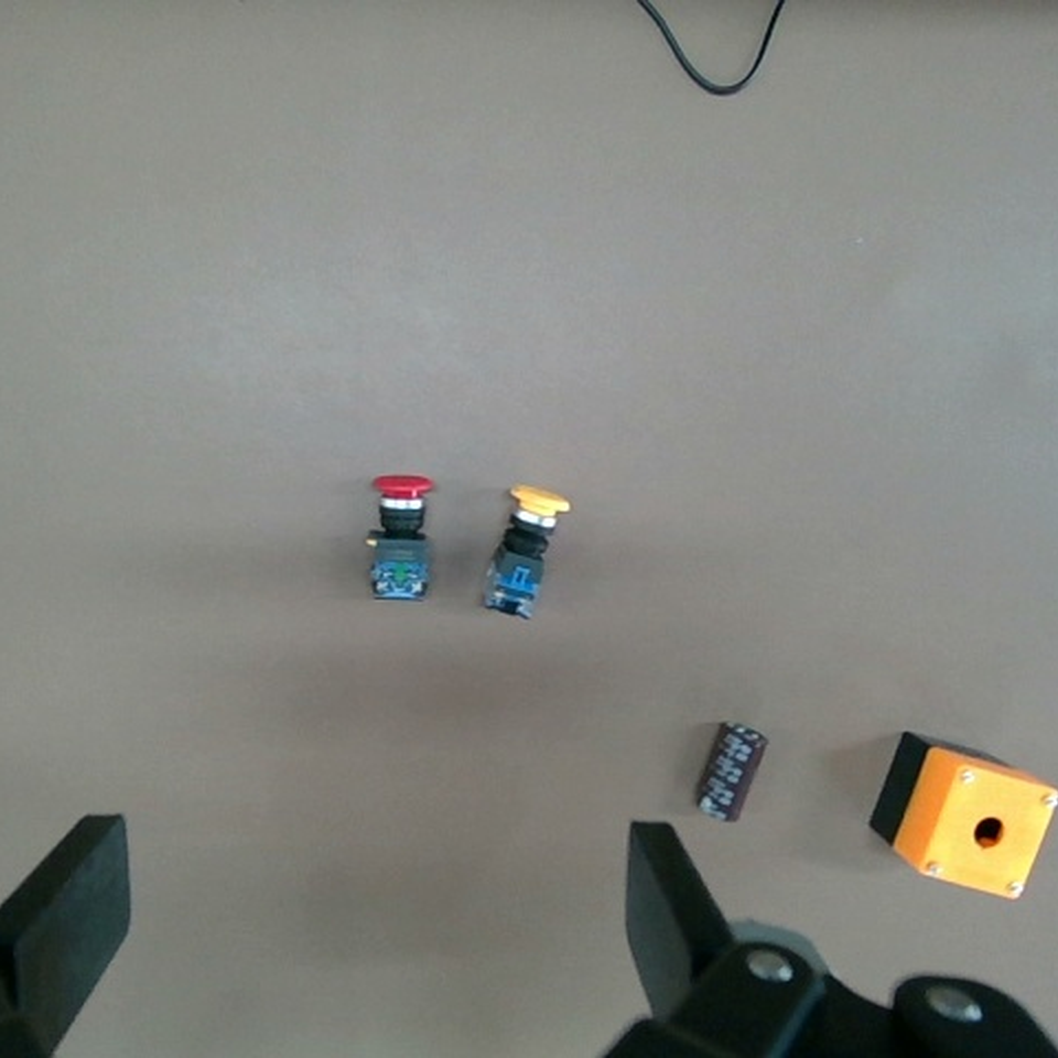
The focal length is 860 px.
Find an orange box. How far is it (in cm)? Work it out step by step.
Position in the image: (968, 814)
Opposite edges: (939, 878), (984, 758)
Span in the image = sqrt((984 - 939)^2 + (878 - 758)^2) = 128 px
True span: about 8.4 cm
Depth = focal length * true span / span in the image = 860 * 8.4 / 128 = 56.4 cm
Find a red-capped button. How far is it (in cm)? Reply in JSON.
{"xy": [400, 541], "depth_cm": 54.3}
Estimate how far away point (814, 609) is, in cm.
58.9
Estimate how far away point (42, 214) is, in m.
0.535
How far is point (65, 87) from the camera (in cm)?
52.6
